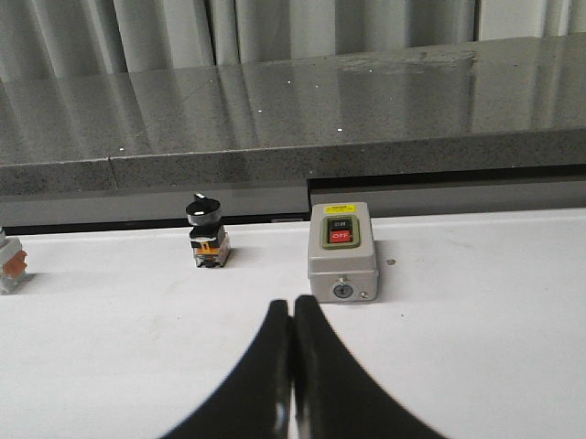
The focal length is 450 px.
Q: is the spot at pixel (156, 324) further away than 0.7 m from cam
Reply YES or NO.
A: NO
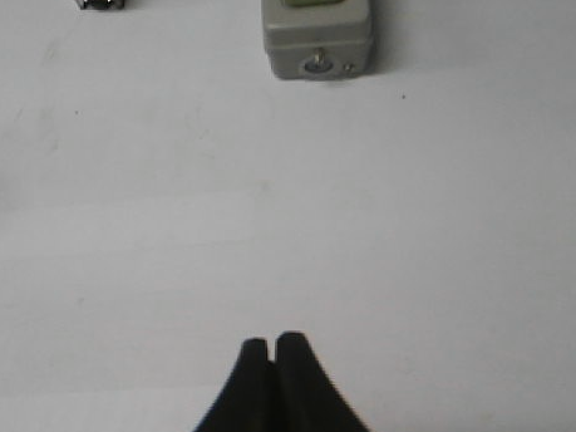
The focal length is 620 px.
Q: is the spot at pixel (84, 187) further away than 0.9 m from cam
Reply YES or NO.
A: NO
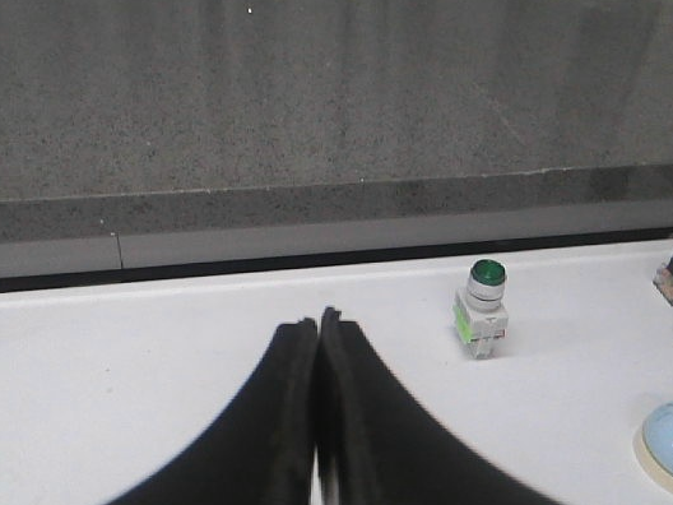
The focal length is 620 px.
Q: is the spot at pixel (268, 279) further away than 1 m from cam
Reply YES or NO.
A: NO
